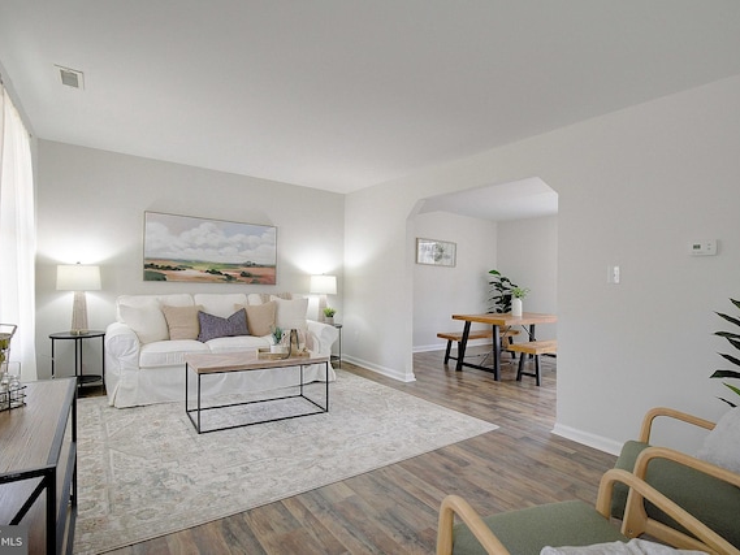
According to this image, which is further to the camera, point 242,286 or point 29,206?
point 242,286

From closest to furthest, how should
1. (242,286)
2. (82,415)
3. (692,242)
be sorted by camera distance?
(692,242)
(82,415)
(242,286)

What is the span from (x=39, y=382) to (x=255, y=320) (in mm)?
2758

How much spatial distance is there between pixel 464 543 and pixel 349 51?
2.36 metres

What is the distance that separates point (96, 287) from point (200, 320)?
101 centimetres

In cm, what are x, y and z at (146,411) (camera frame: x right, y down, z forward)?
(-195, 116, 336)

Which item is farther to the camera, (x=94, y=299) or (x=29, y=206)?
(x=94, y=299)

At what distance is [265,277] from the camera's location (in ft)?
16.9

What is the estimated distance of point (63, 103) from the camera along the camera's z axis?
2.95 metres

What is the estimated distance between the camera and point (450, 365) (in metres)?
5.78

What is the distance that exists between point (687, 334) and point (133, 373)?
4.28 m

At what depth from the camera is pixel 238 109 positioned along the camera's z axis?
119 inches

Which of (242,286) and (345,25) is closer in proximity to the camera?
(345,25)

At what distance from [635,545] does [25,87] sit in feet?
13.2

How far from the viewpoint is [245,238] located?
16.3 feet

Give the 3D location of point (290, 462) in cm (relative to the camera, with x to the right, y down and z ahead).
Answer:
(-52, 119, 253)

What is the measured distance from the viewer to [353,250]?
5.71 meters

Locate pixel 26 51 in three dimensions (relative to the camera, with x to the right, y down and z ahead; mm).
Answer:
(-2030, -1336, 2254)

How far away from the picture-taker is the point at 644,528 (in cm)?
151

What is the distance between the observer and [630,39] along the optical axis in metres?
2.11

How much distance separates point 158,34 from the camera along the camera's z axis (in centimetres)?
208

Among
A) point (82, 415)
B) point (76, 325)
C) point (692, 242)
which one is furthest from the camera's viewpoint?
point (76, 325)

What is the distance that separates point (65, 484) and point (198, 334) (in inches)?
109
